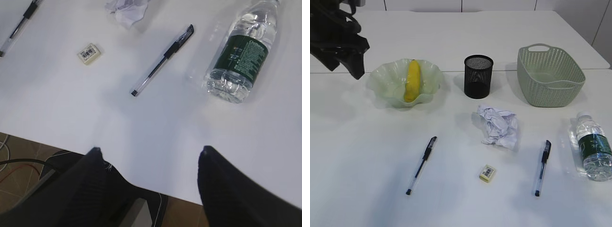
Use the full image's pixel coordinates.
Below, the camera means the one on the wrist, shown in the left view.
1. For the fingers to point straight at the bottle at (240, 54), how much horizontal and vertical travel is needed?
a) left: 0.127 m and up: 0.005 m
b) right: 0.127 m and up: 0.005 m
b
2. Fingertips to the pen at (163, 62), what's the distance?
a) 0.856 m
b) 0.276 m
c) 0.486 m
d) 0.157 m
b
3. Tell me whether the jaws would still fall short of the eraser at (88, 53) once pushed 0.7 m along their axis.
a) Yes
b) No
b
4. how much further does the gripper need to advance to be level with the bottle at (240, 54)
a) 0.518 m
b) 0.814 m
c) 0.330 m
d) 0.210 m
d
